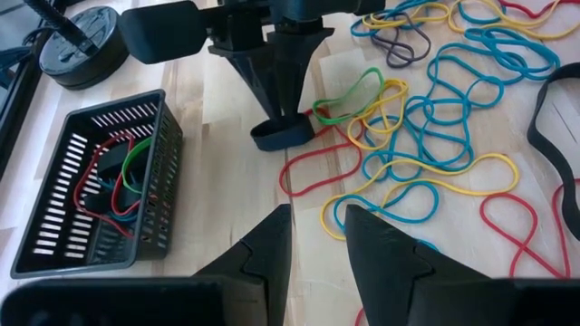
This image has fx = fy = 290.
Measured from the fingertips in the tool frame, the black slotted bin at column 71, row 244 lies 21 centimetres to the left, 10 centimetres down and 12 centimetres forward.
